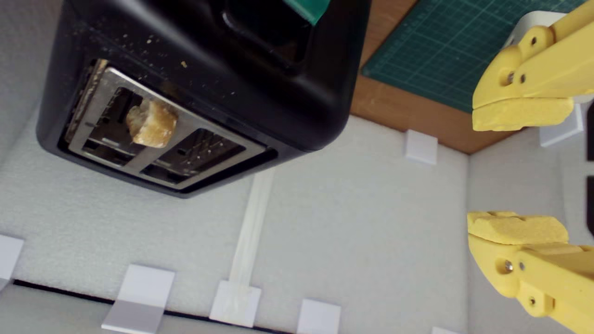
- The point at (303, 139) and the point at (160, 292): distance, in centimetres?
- About 38.5cm apart.
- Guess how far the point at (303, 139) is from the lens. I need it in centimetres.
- The point at (303, 139) sits about 31.1cm away.
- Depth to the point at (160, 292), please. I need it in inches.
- The camera is 21.5in from the point at (160, 292).
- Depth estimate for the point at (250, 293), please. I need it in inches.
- Roughly 23.4in from the viewpoint.
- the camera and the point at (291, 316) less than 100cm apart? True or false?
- True
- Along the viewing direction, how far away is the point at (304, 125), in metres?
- I'd estimate 0.298m.
